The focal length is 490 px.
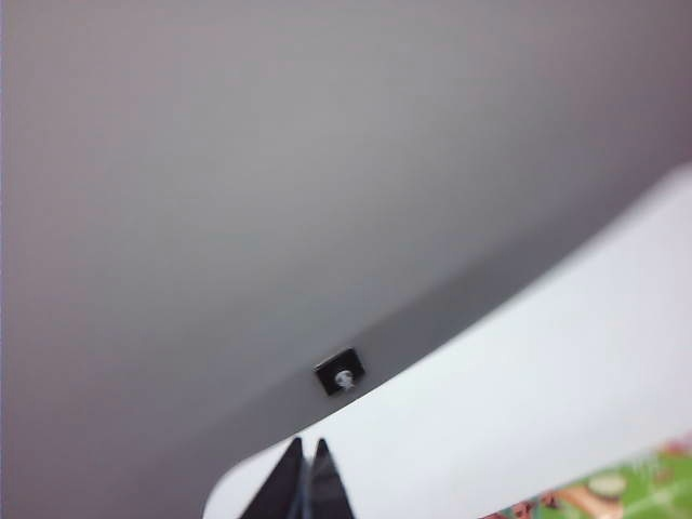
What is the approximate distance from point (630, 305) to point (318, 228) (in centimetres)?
45.7

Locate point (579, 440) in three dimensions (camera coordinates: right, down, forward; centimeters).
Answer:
(18.7, 15.0, 41.2)

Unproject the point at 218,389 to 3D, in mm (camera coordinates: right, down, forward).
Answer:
(-239, 226, 862)

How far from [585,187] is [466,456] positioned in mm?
758

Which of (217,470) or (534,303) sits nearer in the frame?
(534,303)

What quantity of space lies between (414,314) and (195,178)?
1.655 ft

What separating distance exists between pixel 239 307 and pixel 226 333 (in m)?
0.052

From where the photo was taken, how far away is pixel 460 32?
73.2cm

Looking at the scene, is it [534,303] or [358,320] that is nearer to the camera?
[534,303]

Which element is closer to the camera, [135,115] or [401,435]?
[401,435]

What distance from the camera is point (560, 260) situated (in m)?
1.085

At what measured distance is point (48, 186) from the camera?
60.5 centimetres

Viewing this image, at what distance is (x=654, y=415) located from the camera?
408 millimetres

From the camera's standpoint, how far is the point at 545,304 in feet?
1.767

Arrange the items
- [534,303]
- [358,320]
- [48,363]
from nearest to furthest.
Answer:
[534,303]
[48,363]
[358,320]

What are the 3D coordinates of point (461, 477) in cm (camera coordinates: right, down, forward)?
(9.0, 18.4, 41.9)

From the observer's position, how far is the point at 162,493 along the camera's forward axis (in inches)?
35.92

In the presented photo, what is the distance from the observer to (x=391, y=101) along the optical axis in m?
0.737

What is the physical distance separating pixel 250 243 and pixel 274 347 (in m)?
0.217

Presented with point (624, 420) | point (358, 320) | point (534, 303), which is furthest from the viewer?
point (358, 320)

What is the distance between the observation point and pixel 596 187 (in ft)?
3.347

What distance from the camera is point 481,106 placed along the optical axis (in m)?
0.810

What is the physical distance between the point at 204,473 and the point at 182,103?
2.240 feet
